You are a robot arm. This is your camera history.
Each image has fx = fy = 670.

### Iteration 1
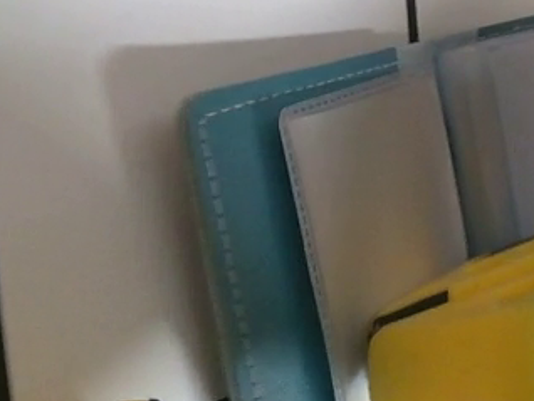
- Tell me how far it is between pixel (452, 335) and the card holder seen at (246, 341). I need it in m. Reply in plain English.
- Approximately 0.033 meters.
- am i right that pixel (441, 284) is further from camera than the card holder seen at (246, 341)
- yes
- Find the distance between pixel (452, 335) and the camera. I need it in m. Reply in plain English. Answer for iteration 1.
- Approximately 0.103 meters.

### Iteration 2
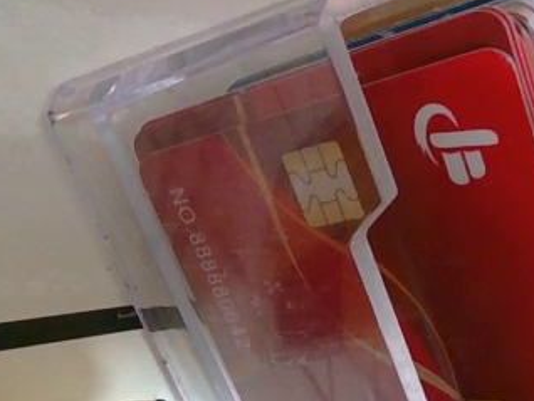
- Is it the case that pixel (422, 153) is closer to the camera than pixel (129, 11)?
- yes
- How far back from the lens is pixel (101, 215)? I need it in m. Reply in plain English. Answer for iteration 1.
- The depth is 0.104 meters.
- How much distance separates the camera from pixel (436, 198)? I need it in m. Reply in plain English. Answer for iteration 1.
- 0.145 meters or so.
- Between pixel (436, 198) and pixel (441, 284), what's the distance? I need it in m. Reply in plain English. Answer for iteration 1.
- Around 0.021 meters, point to point.
